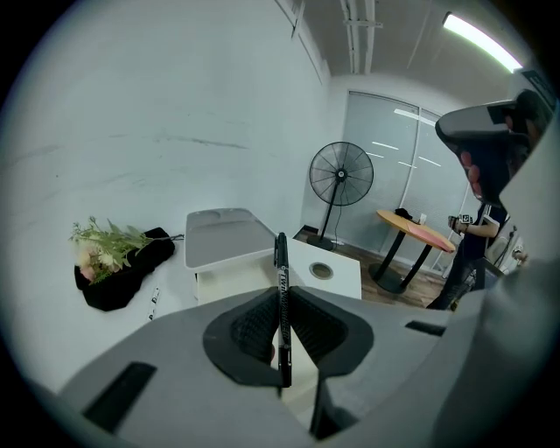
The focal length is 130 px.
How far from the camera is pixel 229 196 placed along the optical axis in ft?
1.972

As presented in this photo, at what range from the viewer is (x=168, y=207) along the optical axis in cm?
35.4

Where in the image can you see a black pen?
(281, 289)

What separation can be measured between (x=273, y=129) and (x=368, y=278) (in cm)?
187.0

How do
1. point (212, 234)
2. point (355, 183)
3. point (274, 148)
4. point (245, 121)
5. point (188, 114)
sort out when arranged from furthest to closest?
point (355, 183) → point (274, 148) → point (245, 121) → point (188, 114) → point (212, 234)

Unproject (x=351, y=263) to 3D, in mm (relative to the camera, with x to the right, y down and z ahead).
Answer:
(219, 131, 379)

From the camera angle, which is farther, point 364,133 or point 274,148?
point 364,133

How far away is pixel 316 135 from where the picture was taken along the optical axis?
1.503 meters

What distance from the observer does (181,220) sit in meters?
0.409

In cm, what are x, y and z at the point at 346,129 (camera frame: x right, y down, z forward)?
(93.7, -136.8, 158.3)

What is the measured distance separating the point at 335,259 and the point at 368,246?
2.121 meters

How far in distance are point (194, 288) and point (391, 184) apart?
92.07 inches

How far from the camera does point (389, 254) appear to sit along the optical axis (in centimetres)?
123.4

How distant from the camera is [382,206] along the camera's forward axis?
1732mm

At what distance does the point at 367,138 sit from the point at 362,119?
297 mm

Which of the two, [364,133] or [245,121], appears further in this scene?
[364,133]

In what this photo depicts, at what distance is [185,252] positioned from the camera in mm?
207

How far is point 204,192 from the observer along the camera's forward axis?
469 mm
